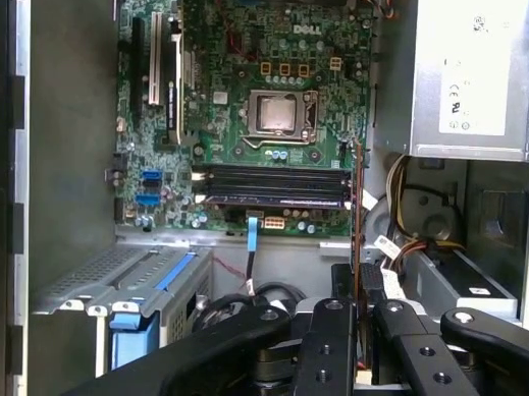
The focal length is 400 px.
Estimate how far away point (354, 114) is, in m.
0.40
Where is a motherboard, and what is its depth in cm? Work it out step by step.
Position in the image: (244, 95)
Opposite edges: (119, 96), (367, 111)
Apparent span = sqrt((367 - 119)**2 + (111 - 96)**2) = 248 px
Actual span ~ 24.2 cm
Distance from the camera = focal length * actual span / apparent span = 400 * 24.2 / 248 = 39.0 cm
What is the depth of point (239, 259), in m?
0.42
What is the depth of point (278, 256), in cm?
42.1
